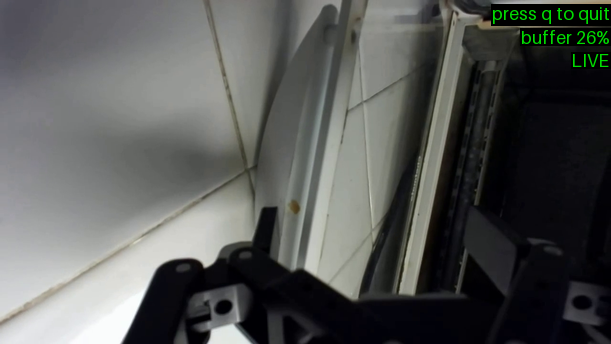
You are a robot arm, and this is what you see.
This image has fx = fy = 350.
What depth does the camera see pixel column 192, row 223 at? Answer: About 0.147 m from the camera.
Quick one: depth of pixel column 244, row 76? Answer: It's 0.155 m away.
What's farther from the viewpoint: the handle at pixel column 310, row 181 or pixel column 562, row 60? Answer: Pixel column 562, row 60 is more distant.
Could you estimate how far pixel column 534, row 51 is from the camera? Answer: Approximately 0.301 m.
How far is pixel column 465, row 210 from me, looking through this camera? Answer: 0.372 m, roughly.
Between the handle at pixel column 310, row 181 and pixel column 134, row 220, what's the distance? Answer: roughly 0.071 m
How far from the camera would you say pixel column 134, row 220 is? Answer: Looks like 0.127 m.
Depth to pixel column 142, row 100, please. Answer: The camera is 0.121 m from pixel column 142, row 100.
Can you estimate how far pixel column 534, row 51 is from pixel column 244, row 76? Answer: Estimated: 0.274 m.
